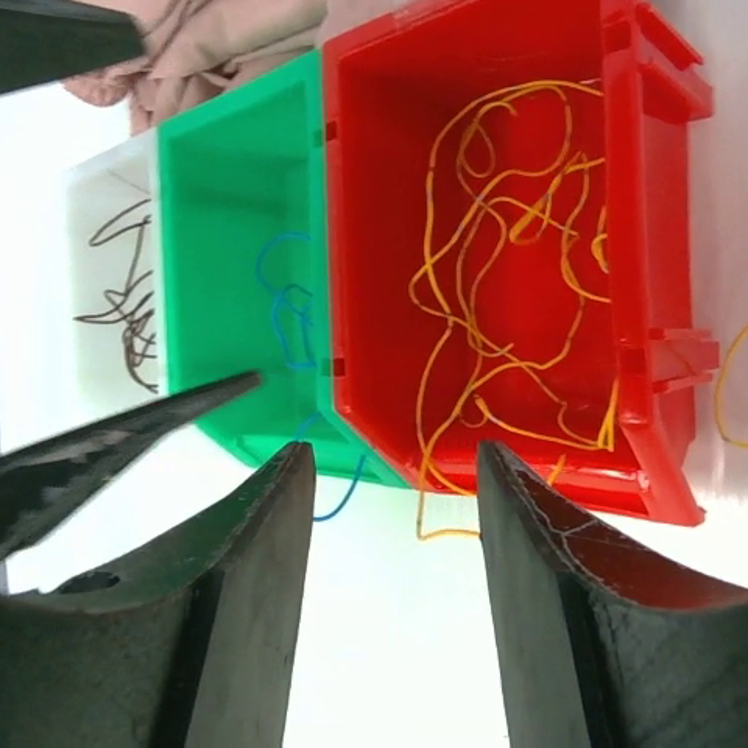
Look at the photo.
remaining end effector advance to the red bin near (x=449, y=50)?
about 16.1cm

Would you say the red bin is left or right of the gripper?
right

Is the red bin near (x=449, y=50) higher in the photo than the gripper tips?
yes

